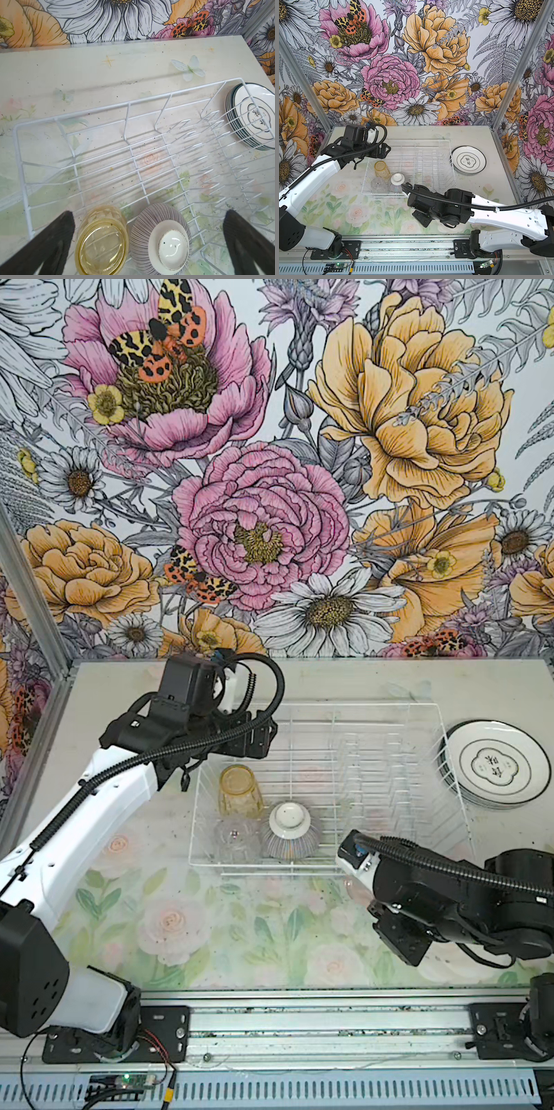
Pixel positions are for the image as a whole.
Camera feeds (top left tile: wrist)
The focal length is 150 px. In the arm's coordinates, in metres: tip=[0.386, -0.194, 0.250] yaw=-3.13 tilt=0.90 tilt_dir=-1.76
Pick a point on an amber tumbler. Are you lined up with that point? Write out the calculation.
Amber tumbler: at (102, 240)
Where the gripper would land, going straight down: (118, 210)
Error right in the picture: about -0.025 m
Error up in the picture: about -0.028 m
Picture right, in the arm's axes = (cos(yaw), sin(yaw)) = (cos(-3.13), sin(-3.13)) = (-1.000, -0.012)
Picture up, in the arm's axes = (-sin(yaw), cos(yaw)) = (0.012, -1.000)
Move = error right * picture right + error up * picture up = -0.025 * (-1.000, -0.012) + (-0.028) * (0.012, -1.000) = (0.025, 0.028) m
New position = tip + move = (0.386, -0.194) + (0.025, 0.028) = (0.411, -0.166) m
Distance to move = sqrt(0.025^2 + 0.028^2) = 0.038 m
Lined up (within 0.02 m)? 0.038 >= 0.02, so no
